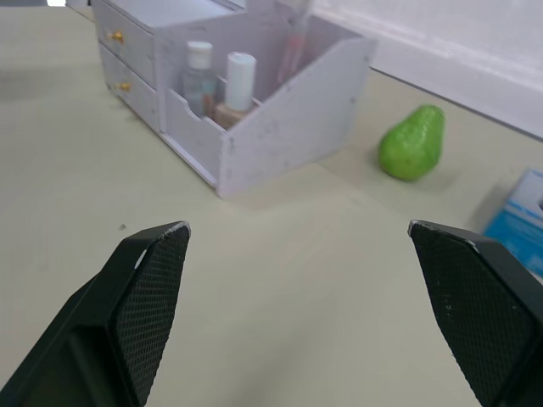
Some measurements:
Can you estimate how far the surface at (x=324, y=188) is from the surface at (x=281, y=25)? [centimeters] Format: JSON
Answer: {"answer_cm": 20.1}
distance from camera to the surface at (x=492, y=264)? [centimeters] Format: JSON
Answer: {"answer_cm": 6.8}
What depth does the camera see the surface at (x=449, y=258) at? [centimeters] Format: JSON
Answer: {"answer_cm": 8.1}
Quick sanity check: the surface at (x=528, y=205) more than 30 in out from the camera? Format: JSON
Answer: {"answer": false}
